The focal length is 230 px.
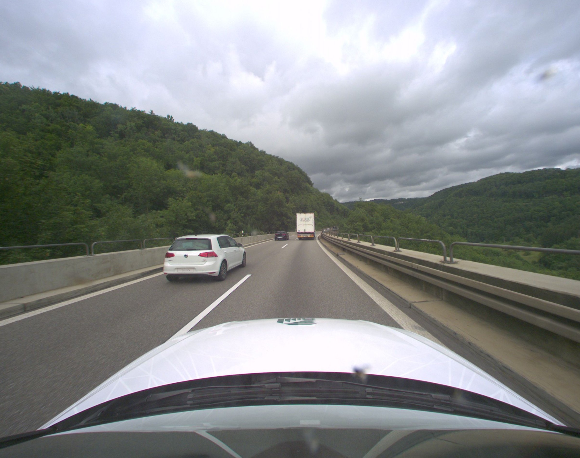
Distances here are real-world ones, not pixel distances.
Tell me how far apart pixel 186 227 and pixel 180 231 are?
22.1 feet

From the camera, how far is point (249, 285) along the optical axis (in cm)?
663

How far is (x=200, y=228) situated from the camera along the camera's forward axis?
50.2m

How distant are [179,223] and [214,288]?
51953 millimetres

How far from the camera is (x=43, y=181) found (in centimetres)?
928

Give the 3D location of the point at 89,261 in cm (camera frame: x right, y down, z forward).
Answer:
(-583, 95, 690)

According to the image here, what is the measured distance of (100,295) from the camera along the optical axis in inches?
230

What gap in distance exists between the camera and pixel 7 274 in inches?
198

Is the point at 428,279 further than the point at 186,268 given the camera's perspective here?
No

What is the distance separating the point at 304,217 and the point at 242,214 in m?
32.2

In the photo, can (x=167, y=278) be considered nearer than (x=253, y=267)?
Yes

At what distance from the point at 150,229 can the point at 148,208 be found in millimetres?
41378

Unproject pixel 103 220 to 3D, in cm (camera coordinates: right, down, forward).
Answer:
(-1181, -54, 1500)

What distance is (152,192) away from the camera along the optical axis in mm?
48613

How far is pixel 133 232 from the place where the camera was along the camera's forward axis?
45.1 feet

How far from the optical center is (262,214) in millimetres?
76989

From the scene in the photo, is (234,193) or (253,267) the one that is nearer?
(253,267)

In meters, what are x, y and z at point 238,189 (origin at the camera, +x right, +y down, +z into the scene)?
(-15.24, -11.36, 69.34)

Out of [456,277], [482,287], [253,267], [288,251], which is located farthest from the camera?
[288,251]

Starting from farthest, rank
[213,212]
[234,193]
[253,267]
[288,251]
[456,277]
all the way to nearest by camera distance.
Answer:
[234,193] > [213,212] > [288,251] > [253,267] > [456,277]

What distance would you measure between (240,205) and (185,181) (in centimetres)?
1573

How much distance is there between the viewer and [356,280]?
695 centimetres

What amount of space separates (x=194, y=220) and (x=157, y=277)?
48913mm
